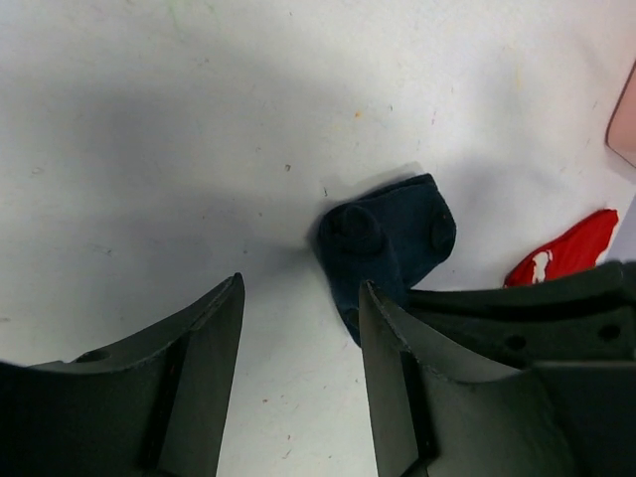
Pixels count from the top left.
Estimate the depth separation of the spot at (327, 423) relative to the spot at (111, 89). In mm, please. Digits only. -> 140
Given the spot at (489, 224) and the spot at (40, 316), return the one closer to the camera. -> spot at (40, 316)
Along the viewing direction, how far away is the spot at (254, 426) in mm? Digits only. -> 213
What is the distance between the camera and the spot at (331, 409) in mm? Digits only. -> 253
